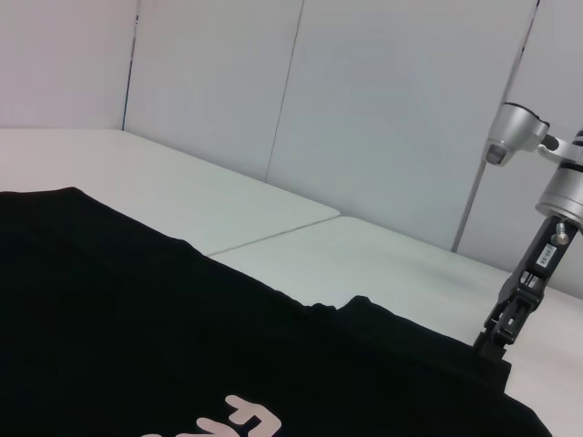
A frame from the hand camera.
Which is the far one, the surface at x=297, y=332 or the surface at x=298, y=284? the surface at x=298, y=284
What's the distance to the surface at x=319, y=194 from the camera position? 1040 mm
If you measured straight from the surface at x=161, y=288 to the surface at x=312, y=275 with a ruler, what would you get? 209 mm
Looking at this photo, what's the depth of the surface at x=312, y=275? 689 mm
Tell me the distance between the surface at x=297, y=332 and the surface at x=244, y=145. 638 mm
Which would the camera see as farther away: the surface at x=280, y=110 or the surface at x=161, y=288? the surface at x=280, y=110
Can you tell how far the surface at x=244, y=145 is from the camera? 1100 mm
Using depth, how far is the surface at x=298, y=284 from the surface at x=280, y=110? 490 mm
